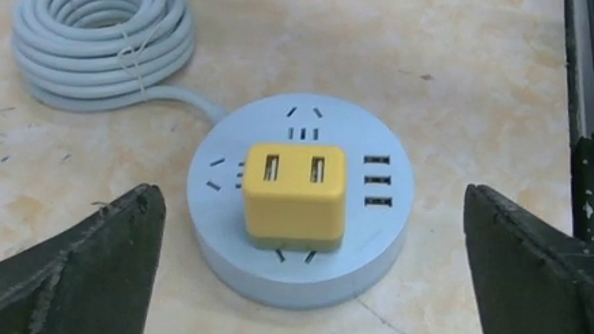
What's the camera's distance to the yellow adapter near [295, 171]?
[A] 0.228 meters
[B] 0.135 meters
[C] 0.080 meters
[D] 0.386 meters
A

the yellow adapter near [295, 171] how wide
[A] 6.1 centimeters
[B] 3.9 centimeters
B

